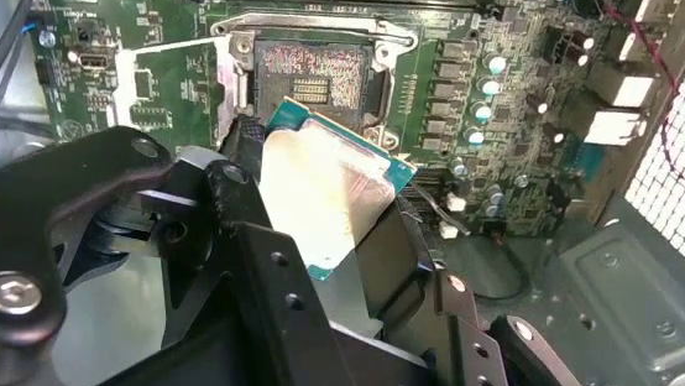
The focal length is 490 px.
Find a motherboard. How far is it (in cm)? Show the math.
Pixel: (475, 43)
Edges: (37, 74), (658, 74)
Span in the image = 658 - 37 = 621 px
True span ≈ 30.4 cm
Depth = focal length * true span / span in the image = 490 * 30.4 / 621 = 24.0 cm
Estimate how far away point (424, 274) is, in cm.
12.3
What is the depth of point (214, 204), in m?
0.099
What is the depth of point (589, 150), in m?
0.267
